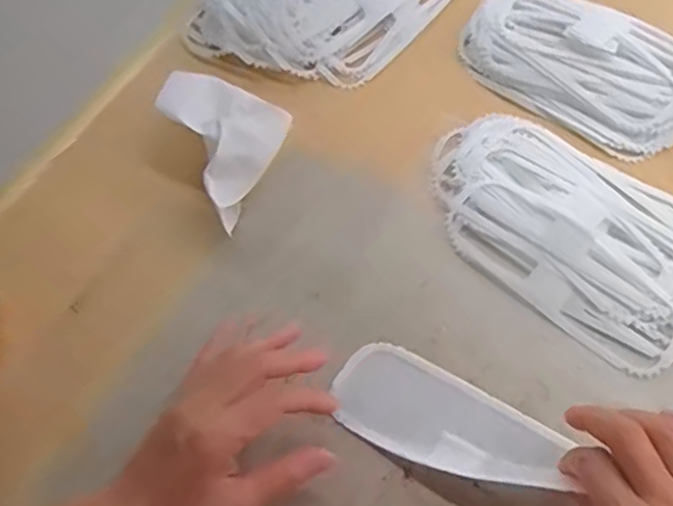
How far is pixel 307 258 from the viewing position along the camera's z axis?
1.593 ft

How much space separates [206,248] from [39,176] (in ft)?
0.524

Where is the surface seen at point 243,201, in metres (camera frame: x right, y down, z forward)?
(-0.072, -0.041, 0.503)

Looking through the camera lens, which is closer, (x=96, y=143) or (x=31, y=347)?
(x=31, y=347)

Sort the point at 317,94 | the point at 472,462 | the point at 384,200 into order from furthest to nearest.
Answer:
the point at 317,94 → the point at 384,200 → the point at 472,462

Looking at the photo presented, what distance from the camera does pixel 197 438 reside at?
14.12 inches

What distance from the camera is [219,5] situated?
57.0 cm

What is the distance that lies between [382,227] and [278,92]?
0.540ft

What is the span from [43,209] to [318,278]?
8.93 inches

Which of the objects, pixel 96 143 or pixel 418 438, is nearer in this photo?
pixel 418 438

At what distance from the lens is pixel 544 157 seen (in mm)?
501

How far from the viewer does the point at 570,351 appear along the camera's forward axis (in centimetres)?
44.6

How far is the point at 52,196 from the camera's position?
52.0cm

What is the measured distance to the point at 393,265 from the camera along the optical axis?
0.485 m

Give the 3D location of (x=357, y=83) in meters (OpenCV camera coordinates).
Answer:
(0.020, -0.153, 0.567)

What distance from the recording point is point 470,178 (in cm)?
49.3

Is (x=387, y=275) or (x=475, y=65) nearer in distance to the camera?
(x=387, y=275)

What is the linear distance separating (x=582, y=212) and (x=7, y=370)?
432 mm

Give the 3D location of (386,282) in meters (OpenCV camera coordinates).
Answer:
(0.039, 0.021, 0.478)

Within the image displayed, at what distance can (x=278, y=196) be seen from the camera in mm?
505

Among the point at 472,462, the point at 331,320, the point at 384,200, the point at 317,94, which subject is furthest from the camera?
the point at 317,94

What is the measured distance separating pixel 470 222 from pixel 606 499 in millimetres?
220

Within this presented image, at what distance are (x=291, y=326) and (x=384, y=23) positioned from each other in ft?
1.023
